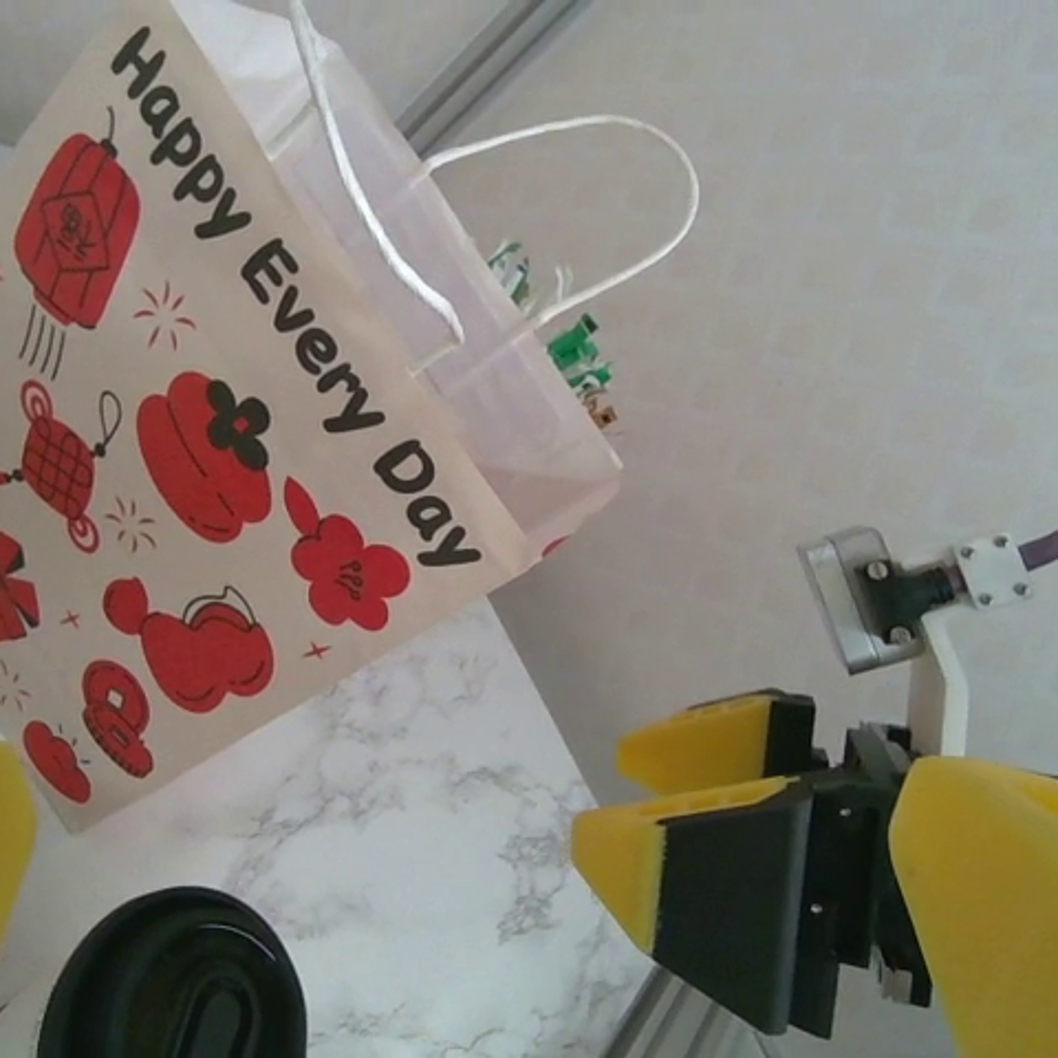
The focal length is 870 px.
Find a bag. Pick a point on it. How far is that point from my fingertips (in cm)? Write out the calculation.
Where the fingertips would meet: pixel (464, 794), depth ≈ 9.5 cm
Bag: pixel (146, 452), depth ≈ 29.5 cm
Ahead = object depth - fingertip depth = 29.5 - 9.5 = 20.0 cm
Right of the fingertips ≈ -10.7 cm
Down from the fingertips ≈ -5.4 cm
Straight-line distance = √(ahead² + right² + down²) = √(20.0² + (-10.7)² + (-5.4)²) = 23.3 cm
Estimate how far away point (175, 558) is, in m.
0.305
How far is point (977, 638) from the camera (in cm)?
60.7
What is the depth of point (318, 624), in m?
0.290
